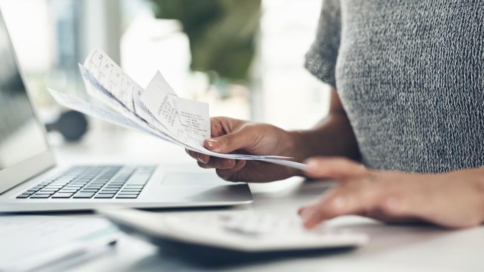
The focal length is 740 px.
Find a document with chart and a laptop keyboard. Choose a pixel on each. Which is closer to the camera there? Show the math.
Document with chart: at (149, 108), depth ≈ 67.9 cm
Laptop keyboard: at (94, 182), depth ≈ 77.5 cm
Comparison: 67.9 < 77.5
Answer: document with chart
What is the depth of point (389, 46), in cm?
82.1
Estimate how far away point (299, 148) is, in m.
0.858
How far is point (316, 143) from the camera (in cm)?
89.8
